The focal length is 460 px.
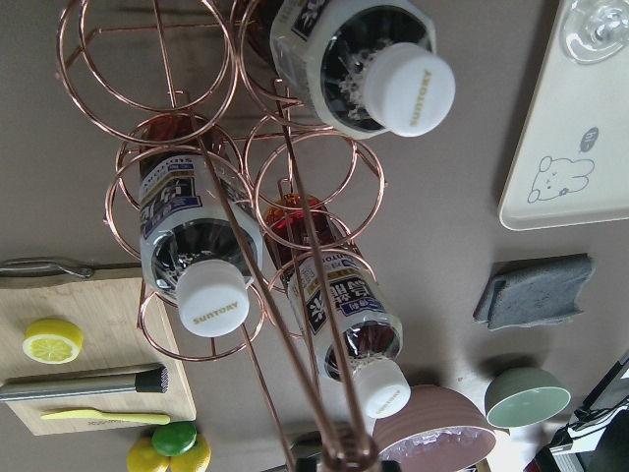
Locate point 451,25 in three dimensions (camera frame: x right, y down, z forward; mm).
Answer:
(107, -167, 356)

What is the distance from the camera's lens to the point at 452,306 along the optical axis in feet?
2.003

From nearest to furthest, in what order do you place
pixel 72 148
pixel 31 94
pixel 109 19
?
pixel 109 19
pixel 31 94
pixel 72 148

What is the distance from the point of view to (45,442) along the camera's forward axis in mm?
720

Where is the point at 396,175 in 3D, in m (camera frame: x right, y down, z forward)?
(0.080, -0.062, 0.450)

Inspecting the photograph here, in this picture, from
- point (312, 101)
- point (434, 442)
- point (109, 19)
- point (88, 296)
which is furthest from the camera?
point (434, 442)

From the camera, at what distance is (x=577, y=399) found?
34.28 inches

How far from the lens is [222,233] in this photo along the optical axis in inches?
9.47

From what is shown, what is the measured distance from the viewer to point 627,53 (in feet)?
1.278

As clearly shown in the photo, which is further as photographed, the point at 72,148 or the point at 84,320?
the point at 84,320

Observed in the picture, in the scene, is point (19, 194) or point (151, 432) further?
point (151, 432)

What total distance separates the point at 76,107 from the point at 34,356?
12.16 inches

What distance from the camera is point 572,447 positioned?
104.5cm

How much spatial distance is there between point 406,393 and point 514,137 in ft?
0.926

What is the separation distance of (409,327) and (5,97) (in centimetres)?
52.0

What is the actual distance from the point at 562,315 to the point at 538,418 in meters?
0.240

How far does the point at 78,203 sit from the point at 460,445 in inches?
27.61

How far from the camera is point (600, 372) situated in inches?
31.57

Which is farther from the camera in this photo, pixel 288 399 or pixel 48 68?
pixel 288 399

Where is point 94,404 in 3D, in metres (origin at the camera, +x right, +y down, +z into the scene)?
(-0.303, 0.229, 0.629)

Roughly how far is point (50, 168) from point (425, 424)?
0.574 meters

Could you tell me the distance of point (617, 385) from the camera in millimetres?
846

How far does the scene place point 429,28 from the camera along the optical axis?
19.9 centimetres
